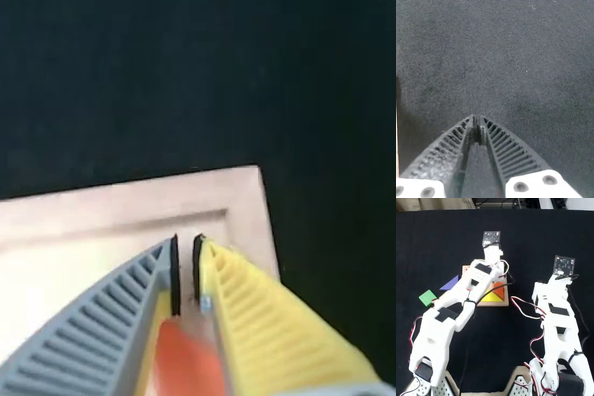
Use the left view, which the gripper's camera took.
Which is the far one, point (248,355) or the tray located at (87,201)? the tray located at (87,201)
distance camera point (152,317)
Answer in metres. 0.108 metres
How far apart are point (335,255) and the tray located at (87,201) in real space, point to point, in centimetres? 6.8 centimetres
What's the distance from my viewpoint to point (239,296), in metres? 0.108 metres
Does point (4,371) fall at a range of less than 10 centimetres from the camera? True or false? true
